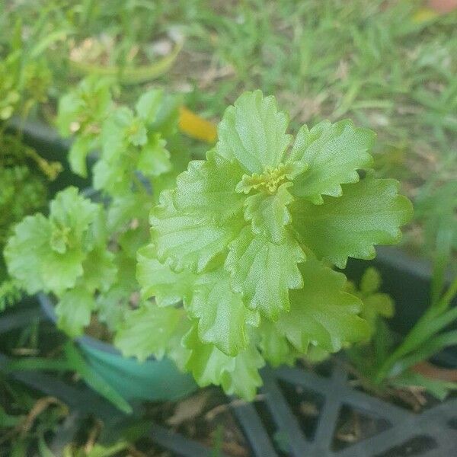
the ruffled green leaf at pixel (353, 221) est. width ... 2.4 centimeters
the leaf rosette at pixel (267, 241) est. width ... 9.2 centimeters
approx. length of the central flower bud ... 2.1 centimeters
